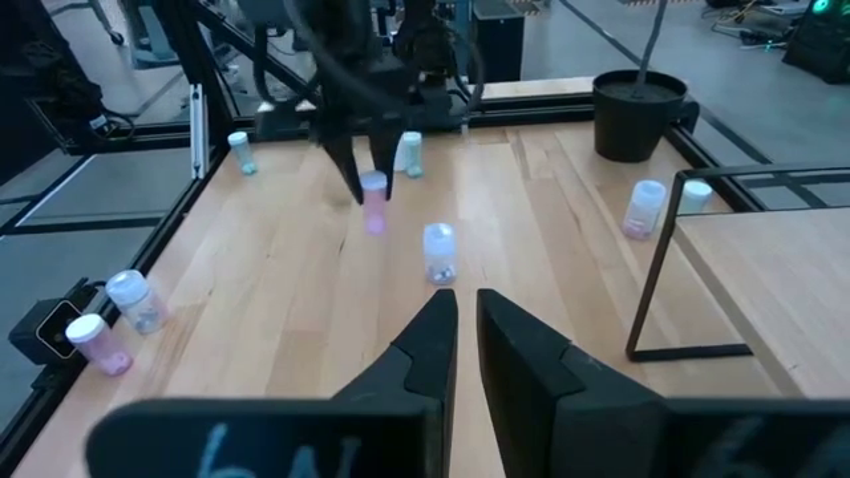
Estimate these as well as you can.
Expressed in the hand's own frame, the displacement to the small pink medicine bottle at column 89, row 333 is 301 mm to the left, 153 mm down and 216 mm forward.
